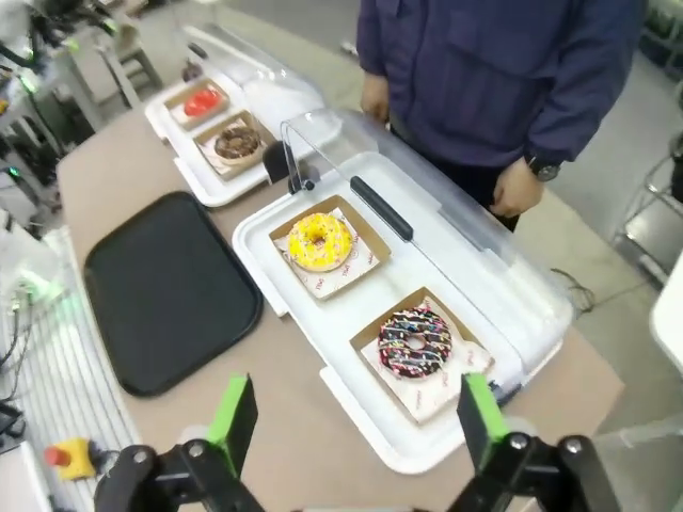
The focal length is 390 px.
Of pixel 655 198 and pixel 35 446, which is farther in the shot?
pixel 655 198

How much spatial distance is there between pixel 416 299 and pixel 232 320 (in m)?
0.266

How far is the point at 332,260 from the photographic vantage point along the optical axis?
0.545 m

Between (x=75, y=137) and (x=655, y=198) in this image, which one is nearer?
(x=655, y=198)

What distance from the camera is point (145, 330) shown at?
55.1 cm

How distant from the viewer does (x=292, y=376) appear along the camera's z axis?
496 mm

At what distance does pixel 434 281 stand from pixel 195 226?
41.4cm

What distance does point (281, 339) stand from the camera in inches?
20.60

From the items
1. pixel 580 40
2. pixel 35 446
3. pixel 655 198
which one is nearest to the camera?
pixel 580 40

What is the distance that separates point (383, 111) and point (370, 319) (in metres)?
0.529

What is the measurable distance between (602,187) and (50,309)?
2.288m

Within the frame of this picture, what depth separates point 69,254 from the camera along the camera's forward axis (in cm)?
82.8

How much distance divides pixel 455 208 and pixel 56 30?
806mm

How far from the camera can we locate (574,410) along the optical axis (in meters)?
0.424

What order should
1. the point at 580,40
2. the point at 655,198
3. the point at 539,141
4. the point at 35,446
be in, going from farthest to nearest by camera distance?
the point at 655,198
the point at 35,446
the point at 539,141
the point at 580,40

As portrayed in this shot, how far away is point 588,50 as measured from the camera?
0.398 meters

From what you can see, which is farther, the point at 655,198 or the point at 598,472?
the point at 655,198

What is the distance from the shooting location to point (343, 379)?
18.75 inches

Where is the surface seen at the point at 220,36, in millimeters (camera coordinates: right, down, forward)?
(-246, -460, 659)

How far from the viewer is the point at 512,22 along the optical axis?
42.3 centimetres

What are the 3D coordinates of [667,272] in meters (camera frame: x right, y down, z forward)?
(1.510, 0.039, 1.328)

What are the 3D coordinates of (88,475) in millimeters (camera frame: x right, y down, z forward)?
(-469, 390, 523)

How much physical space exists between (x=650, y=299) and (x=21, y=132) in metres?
3.747
